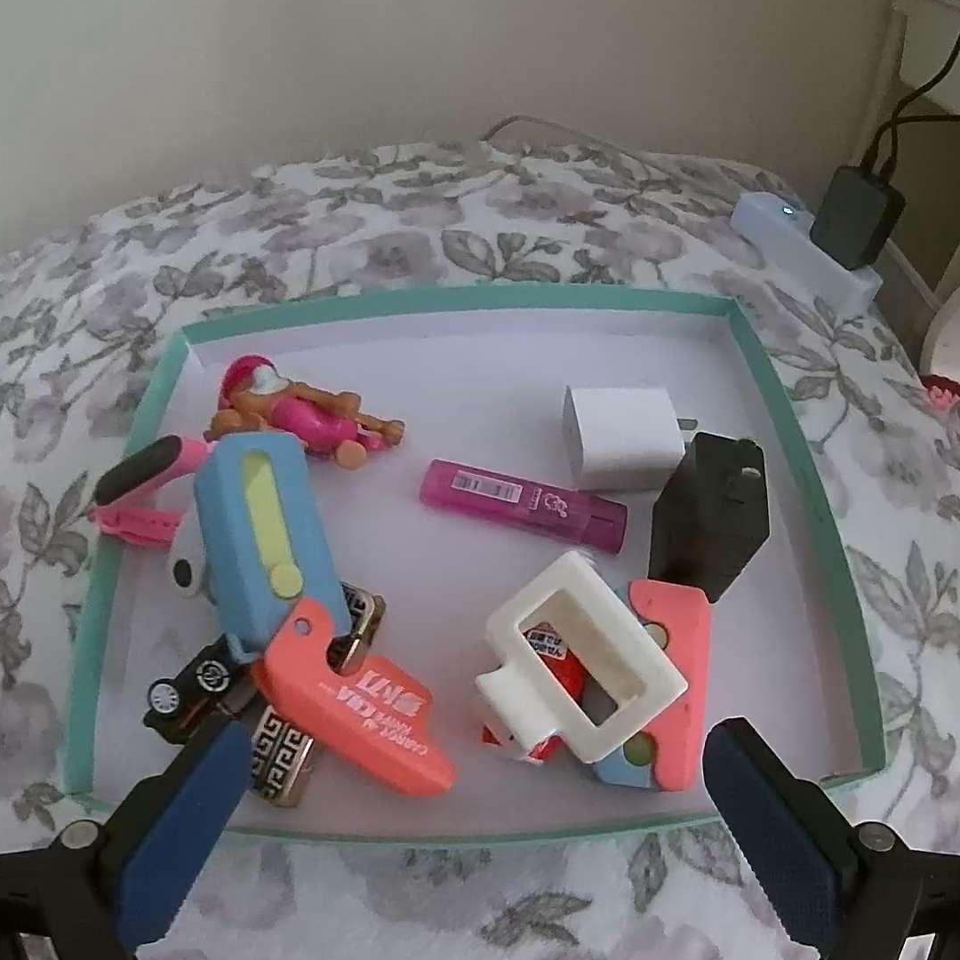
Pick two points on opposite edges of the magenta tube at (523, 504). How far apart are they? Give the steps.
Real size ≈ 7.9 cm
Edges: (423, 478), (624, 530)
Apparent size = √((624 - 423)² + (530 - 478)²) = 208 px
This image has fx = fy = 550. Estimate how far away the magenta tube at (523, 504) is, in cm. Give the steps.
Depth = focal length · real size / apparent size = 550 · 7.9 / 208 = 20.9 cm
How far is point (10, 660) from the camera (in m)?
0.194
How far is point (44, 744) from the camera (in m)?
0.178
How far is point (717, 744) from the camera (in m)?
0.098
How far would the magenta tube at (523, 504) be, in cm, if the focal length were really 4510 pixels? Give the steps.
Depth = focal length · real size / apparent size = 4510 · 7.9 / 208 = 171.3 cm
